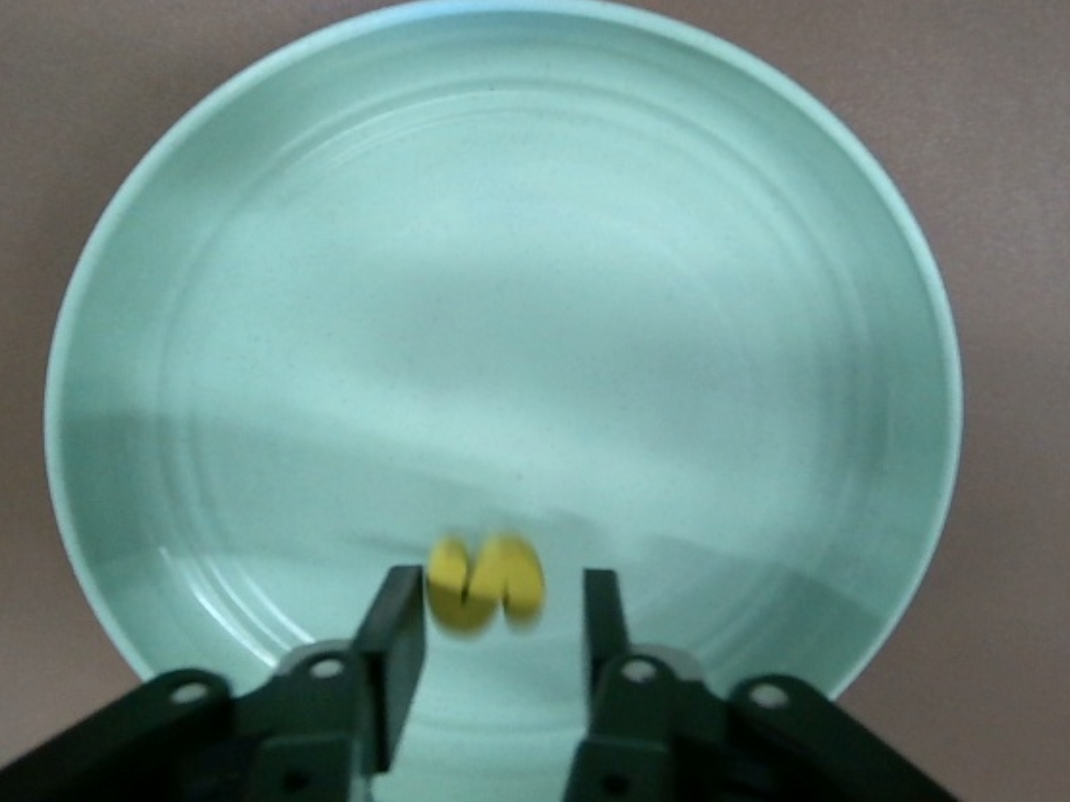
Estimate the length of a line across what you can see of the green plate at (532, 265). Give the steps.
Real span ~ 19.1 cm
Edge pixels: (70, 550), (919, 235)
Span in pixels = sqrt((919 - 70)**2 + (550 - 235)**2) = 906 px
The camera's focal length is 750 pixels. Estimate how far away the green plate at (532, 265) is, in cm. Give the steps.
Distance from the camera = focal length * real span / span in pixels = 750 * 19.1 / 906 = 15.8 cm
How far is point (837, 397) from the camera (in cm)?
18.0
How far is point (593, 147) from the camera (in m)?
0.17
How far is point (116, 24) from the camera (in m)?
0.16
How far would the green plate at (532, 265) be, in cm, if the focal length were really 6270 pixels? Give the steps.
Distance from the camera = focal length * real span / span in pixels = 6270 * 19.1 / 906 = 132.2 cm
